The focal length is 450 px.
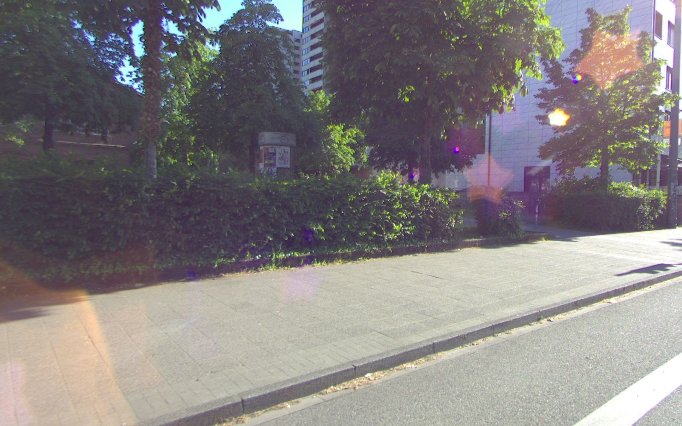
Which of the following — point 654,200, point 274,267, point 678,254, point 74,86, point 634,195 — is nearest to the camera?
point 274,267

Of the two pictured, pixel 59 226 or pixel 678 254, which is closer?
pixel 59 226

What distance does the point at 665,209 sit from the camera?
21.0 m

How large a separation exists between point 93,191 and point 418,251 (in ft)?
20.7

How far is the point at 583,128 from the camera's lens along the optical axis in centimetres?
1884

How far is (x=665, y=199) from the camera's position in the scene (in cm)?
2091

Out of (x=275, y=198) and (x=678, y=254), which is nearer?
(x=275, y=198)

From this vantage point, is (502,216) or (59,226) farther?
(502,216)

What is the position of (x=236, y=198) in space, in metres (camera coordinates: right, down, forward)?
(-1.73, -0.23, 7.52)

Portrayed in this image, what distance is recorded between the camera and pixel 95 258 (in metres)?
6.32

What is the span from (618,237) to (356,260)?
33.6 ft

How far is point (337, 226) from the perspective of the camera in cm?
892

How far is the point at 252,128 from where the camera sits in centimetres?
1833

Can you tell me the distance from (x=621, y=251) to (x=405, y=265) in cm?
647

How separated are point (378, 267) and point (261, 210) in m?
2.27

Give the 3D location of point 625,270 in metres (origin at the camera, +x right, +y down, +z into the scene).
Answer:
(5.36, 1.03, 8.28)

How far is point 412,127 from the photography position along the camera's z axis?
1218 cm

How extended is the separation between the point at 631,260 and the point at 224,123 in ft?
51.0

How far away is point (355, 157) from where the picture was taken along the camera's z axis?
42.7 metres

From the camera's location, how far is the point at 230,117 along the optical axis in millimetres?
19316

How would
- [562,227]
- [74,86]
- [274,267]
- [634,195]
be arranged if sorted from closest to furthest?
[274,267] < [74,86] < [562,227] < [634,195]

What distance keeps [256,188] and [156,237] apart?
71.2 inches

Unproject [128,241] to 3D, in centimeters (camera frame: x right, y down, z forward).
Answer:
(-309, 41, 672)
